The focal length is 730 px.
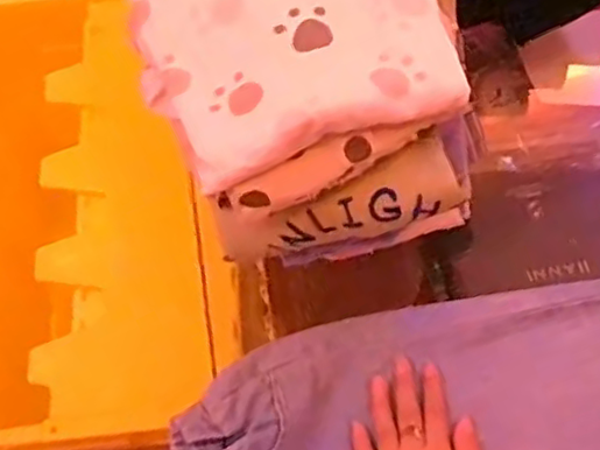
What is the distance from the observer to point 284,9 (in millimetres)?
465

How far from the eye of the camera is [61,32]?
1052 mm

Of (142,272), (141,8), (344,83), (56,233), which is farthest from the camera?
(56,233)

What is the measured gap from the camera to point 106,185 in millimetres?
892

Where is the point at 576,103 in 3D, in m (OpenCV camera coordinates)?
(0.299, -0.133, 0.774)

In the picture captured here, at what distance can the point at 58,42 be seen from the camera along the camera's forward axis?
1.06m

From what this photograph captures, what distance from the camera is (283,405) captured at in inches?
22.20

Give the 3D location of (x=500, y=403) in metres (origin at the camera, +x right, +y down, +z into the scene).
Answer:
(0.160, 0.143, 0.559)

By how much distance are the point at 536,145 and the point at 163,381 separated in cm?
47.9

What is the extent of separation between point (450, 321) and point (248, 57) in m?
0.27

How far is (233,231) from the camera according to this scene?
1.688ft

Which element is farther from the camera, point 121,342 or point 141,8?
point 121,342

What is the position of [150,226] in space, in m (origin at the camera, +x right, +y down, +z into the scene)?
(-0.165, 0.004, 0.863)

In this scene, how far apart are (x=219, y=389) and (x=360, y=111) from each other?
25.2 centimetres

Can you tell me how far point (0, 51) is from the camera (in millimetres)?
1022

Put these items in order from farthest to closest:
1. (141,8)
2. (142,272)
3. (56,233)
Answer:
1. (56,233)
2. (142,272)
3. (141,8)

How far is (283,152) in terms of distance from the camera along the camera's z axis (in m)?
0.43

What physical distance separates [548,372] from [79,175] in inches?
23.07

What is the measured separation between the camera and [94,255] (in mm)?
839

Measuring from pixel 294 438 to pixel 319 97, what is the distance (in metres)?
0.27

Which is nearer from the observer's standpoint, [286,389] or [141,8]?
[141,8]

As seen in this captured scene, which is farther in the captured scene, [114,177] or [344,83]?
[114,177]

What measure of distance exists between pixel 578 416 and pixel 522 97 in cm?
38.2
